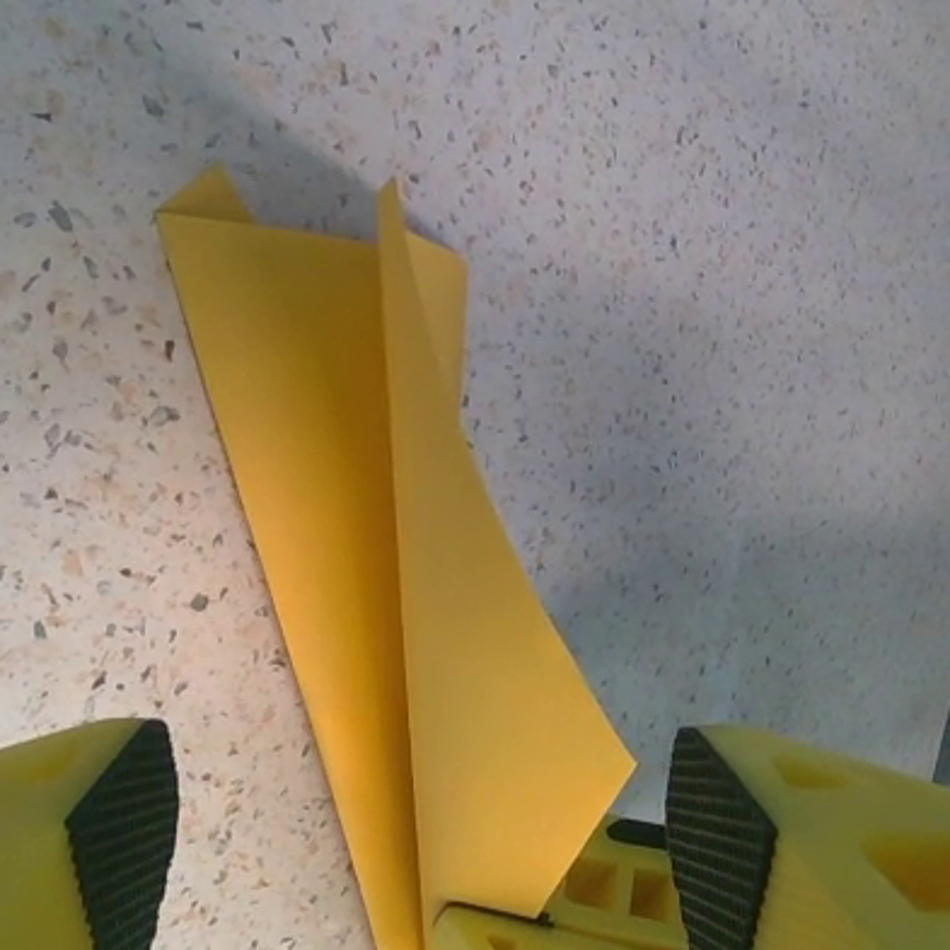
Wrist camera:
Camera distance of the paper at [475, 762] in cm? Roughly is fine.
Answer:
17 centimeters.
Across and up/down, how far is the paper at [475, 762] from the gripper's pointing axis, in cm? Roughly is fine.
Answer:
1 centimeter right / 6 centimeters down.
